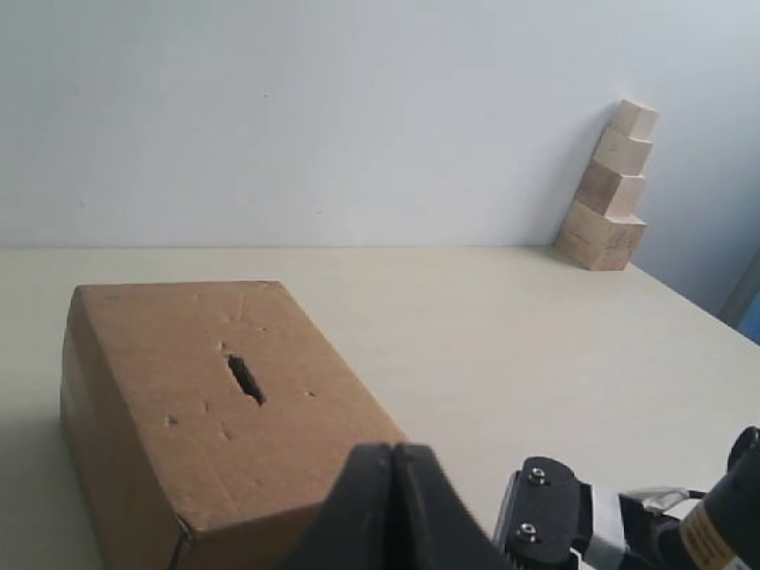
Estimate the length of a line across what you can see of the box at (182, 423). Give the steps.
True size ≈ 16.2 cm
Endpoints: (88, 501), (309, 320)
Size in the image = √((309 - 88)² + (501 - 320)²) = 286 px
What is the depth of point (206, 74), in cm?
62.8
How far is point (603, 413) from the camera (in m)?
0.677
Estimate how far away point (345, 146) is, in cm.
75.4
